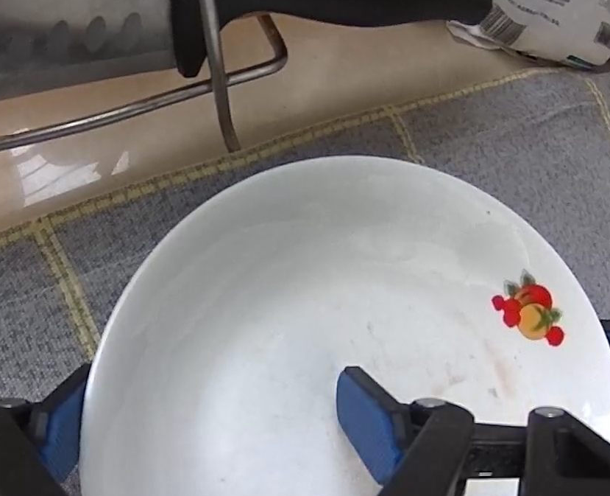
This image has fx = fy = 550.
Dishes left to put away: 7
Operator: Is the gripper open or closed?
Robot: The gripper is open.
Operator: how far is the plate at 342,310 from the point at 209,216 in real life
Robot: 5.3 centimetres.
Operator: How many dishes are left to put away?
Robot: There are 7 dishes left to put away.
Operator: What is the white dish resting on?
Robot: The white dish is on a grey cloth with yellow lines.
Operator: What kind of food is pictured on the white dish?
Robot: Fruit
